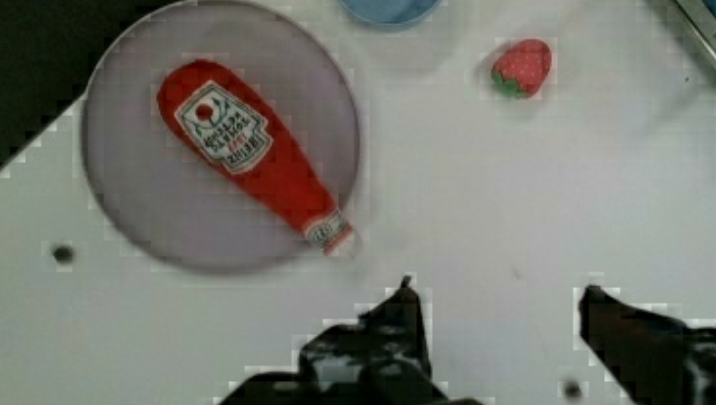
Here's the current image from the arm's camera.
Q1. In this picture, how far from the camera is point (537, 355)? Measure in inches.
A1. 21.6

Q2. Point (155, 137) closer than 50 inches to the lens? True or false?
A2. true

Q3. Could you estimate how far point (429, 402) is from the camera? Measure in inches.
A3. 3.8

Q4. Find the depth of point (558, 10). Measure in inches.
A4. 21.8

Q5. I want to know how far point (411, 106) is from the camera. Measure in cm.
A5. 56.0

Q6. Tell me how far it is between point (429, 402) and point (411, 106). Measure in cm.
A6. 47.9

